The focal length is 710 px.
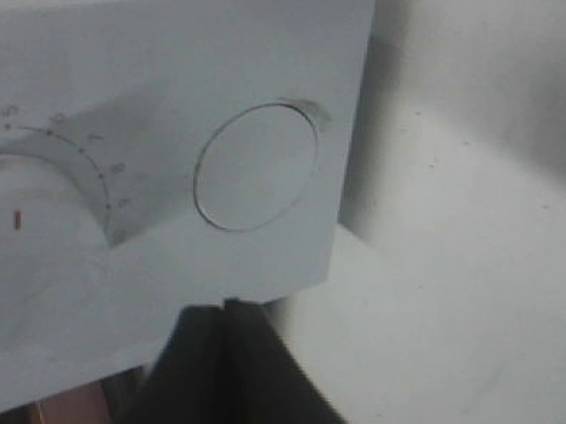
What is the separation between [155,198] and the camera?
0.166 metres

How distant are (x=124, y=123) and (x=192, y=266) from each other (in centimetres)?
4.8

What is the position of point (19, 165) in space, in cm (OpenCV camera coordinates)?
(-5.3, -0.9, 13.8)

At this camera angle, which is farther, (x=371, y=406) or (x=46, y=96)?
(x=371, y=406)

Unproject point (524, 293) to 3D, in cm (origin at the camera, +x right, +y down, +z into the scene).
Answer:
(5.6, 1.9, 17.3)

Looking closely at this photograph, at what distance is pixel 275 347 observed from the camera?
0.100 m

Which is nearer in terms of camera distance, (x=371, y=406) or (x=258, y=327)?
(x=258, y=327)

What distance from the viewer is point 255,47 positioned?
0.160 m

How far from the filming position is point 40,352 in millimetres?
172

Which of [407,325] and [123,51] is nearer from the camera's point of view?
[123,51]

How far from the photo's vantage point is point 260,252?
0.195 metres

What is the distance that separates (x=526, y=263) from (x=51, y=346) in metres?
0.114

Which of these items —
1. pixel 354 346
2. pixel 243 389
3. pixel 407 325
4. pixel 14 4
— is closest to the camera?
pixel 243 389

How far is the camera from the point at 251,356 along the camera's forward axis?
0.097m

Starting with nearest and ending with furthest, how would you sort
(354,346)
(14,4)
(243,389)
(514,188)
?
1. (243,389)
2. (14,4)
3. (514,188)
4. (354,346)

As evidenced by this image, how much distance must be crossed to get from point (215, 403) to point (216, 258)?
9.7cm

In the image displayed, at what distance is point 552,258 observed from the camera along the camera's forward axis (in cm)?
16.4

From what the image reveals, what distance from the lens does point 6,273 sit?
0.136 metres

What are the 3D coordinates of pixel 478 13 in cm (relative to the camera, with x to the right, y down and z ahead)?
(4.5, -4.6, 16.6)

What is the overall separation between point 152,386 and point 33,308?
0.212 feet

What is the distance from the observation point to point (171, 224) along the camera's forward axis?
0.173 m

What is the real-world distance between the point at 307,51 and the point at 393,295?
0.083m

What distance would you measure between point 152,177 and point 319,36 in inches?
2.04
